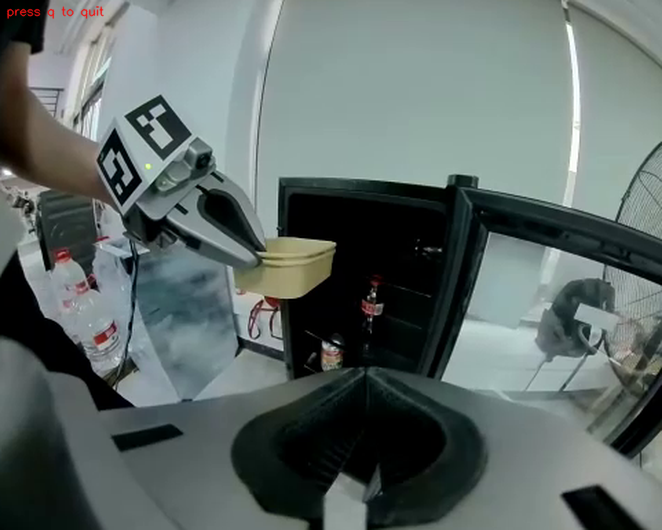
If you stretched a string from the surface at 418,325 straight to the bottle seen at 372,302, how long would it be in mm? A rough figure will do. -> 191 millimetres
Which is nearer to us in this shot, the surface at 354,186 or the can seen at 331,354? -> the surface at 354,186
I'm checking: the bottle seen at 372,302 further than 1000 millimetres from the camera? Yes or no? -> no
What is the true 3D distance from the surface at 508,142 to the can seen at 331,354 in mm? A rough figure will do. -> 1262 millimetres
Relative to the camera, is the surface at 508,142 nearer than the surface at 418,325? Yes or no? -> no
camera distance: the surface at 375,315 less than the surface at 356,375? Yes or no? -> no
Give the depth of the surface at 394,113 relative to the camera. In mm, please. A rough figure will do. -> 891 millimetres
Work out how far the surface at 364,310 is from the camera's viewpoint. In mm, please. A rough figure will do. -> 538 millimetres
